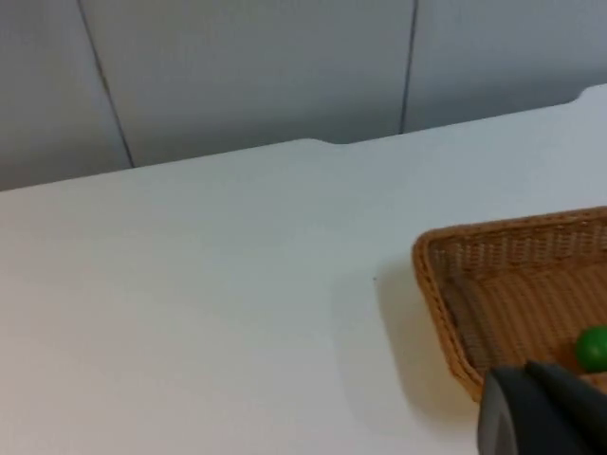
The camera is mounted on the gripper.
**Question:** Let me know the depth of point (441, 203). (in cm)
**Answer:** About 72.2 centimetres.

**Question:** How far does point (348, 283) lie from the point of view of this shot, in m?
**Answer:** About 0.639 metres.

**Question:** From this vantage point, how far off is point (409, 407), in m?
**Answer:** About 0.531 metres.

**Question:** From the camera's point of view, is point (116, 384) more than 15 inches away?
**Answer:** Yes.

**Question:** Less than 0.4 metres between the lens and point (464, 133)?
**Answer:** No.

